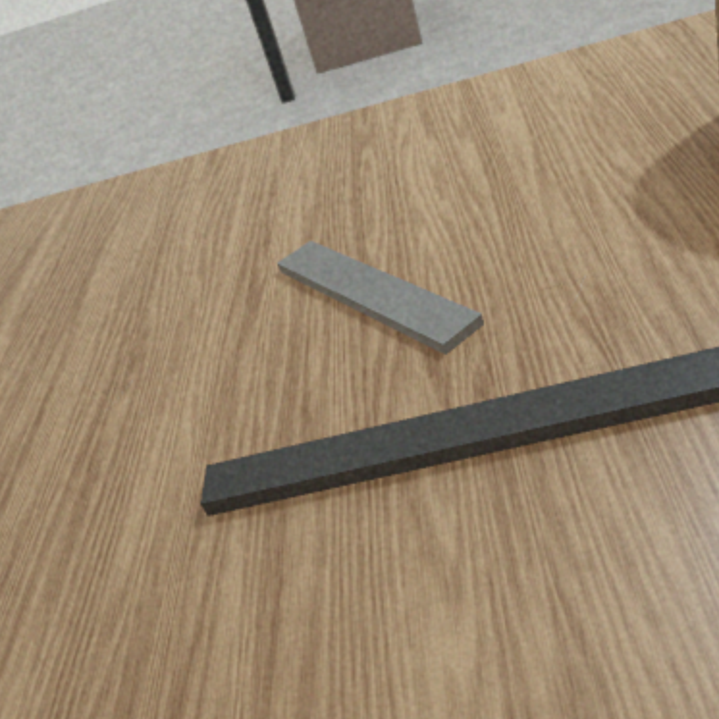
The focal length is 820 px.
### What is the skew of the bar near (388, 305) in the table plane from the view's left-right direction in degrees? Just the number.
50

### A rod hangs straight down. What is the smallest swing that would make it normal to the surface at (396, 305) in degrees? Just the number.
0

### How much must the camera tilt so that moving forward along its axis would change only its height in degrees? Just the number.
53

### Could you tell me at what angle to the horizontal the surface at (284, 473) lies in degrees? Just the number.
1

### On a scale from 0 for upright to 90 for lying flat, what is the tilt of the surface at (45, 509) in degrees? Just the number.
90

